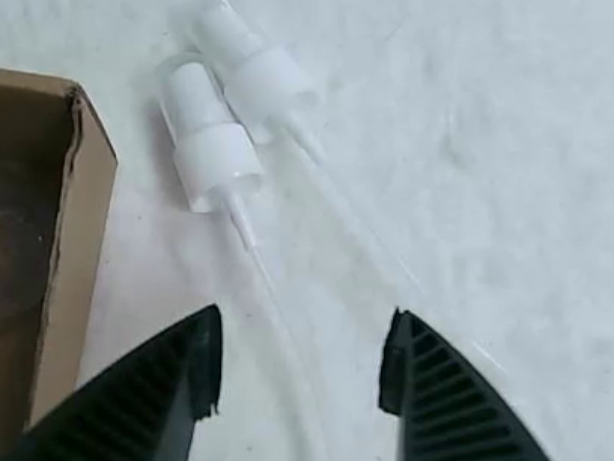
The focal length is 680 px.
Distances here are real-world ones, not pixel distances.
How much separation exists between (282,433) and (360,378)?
0.03 metres

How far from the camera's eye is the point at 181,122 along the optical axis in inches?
8.12

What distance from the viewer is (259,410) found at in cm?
19.6

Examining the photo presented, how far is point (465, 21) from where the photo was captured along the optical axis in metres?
0.23

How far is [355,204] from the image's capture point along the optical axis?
0.21 m

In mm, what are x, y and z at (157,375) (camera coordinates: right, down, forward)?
(-25, 25, 113)

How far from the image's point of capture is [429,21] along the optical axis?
0.23 m

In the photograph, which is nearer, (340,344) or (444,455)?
(444,455)

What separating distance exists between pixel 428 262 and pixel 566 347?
0.05 meters

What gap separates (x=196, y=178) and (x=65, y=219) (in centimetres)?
5.1

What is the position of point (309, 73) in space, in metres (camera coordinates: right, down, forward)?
(0.001, -0.051, 0.223)

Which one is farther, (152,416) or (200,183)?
(200,183)

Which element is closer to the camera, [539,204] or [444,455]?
[444,455]

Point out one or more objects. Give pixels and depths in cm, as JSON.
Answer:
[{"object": "box wall", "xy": [75, 246], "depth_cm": 17.3}]

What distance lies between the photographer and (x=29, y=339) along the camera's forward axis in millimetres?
201

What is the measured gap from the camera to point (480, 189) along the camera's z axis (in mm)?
218

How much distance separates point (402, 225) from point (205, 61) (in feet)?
0.27

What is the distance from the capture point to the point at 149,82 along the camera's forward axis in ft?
0.72
